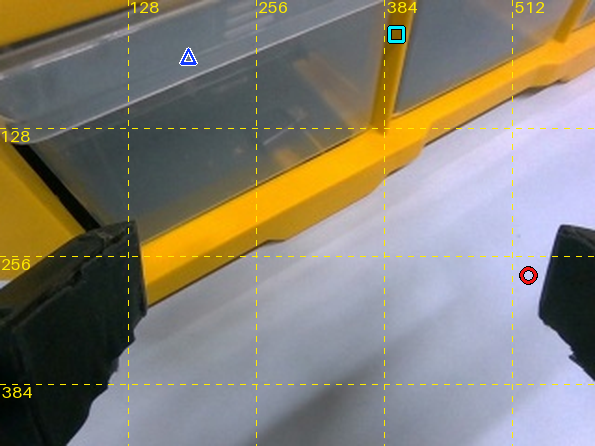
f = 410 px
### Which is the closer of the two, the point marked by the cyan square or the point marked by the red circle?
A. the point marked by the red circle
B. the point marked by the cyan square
B. the point marked by the cyan square

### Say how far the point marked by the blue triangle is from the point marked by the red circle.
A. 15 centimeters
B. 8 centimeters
A. 15 centimeters

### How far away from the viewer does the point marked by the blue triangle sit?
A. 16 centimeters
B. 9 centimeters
B. 9 centimeters

